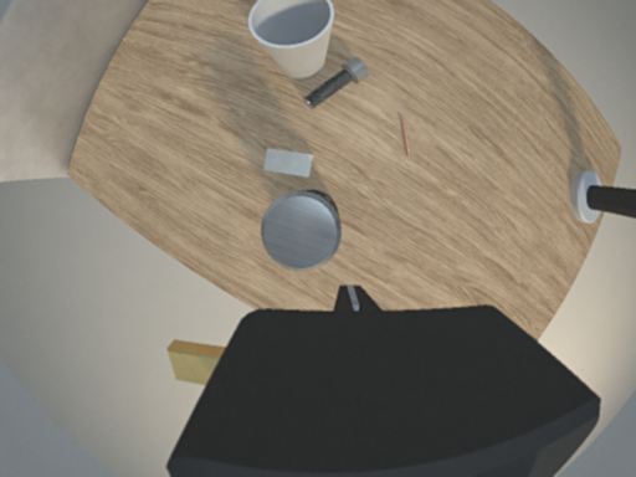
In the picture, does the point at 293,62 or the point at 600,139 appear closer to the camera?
the point at 293,62

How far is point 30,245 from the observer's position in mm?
1166

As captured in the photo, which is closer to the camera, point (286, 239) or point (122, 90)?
point (286, 239)

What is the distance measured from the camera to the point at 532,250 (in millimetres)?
321

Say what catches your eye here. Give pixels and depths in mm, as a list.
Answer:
- cup [293,30]: 251 mm
- can [302,230]: 210 mm
- bolt [338,81]: 274 mm
- block [288,163]: 305 mm

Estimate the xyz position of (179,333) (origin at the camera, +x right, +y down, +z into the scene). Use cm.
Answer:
(-70.0, 48.0, 117.1)

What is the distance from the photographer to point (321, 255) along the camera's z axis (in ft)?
0.699

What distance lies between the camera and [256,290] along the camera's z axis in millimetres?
354

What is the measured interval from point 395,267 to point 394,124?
0.598 ft

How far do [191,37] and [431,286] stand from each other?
1.642 ft

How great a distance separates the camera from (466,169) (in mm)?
307

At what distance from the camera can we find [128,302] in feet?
3.812

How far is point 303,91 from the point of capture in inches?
11.81

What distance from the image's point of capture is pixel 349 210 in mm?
326

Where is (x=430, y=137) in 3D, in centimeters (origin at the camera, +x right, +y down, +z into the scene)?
(14.2, -12.8, 30.2)

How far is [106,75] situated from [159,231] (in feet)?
1.013

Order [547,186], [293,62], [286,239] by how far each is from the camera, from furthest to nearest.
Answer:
[547,186] > [293,62] > [286,239]

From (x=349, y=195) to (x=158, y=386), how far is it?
1702 mm
